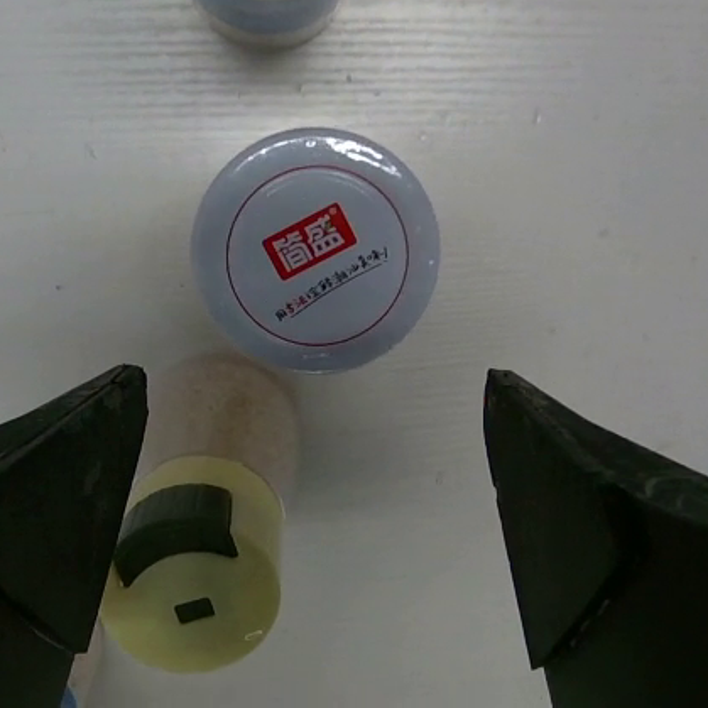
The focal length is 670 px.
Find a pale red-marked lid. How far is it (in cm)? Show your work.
Position in the image: (315, 249)
Edge pixels: (191, 250), (438, 250)
Span in the image = 438 - 191 = 247 px
Real span ≈ 6.0 cm
Depth = focal length × real span / span in the image = 670 × 6.0 / 247 = 16.3 cm
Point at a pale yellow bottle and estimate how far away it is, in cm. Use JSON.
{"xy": [200, 573], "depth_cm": 16.6}
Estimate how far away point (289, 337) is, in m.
0.166
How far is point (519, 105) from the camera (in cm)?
25.2
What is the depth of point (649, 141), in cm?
25.9
